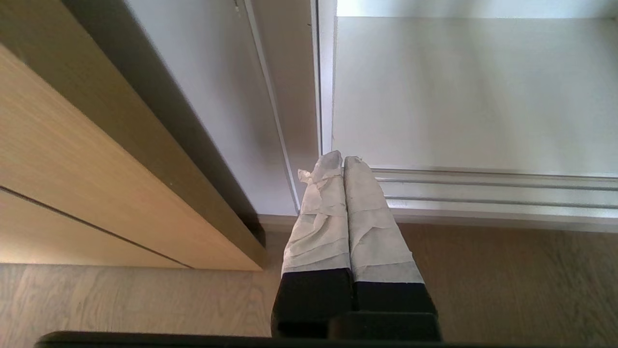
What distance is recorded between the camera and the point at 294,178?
0.50 metres

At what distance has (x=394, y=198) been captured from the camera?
0.66 metres

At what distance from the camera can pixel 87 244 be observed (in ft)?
1.54
